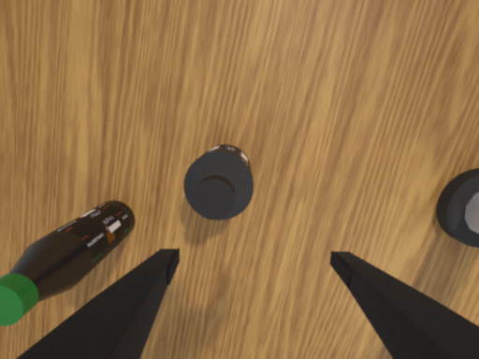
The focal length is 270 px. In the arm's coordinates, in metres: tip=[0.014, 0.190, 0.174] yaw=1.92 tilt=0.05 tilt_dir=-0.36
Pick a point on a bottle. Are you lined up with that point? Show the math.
Bottle: pixel (217, 188)
Spot straight below the gripper: (249, 189)
Gap right in the picture ≈ -0.023 m
Gap up in the picture ≈ 0.009 m
Picture right, in the arm's axes = (cos(yaw), sin(yaw)) = (cos(1.92), sin(1.92)) = (-0.342, 0.940)
Picture up, in the arm's axes = (-sin(yaw), cos(yaw)) = (-0.940, -0.342)
Move = gap right * picture right + gap up * picture up = -0.023 * (-0.342, 0.940) + 0.009 * (-0.940, -0.342) = (-0.001, -0.025) m
Target = tip + move = (0.014, 0.190) + (-0.001, -0.025) = (0.013, 0.165) m
Length of the move = sqrt((-0.001)^2 + (-0.025)^2) = 0.025 m
Lined up (within 0.02 m)? 0.025 >= 0.02, so no
